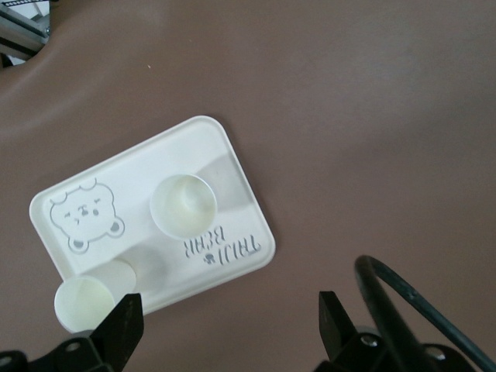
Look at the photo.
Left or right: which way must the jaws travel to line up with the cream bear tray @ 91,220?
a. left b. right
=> a.
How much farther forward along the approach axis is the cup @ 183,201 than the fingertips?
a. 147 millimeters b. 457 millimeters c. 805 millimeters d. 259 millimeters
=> d.
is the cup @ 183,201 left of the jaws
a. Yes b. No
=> a.
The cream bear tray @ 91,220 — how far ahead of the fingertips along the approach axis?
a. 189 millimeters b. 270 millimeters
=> b.
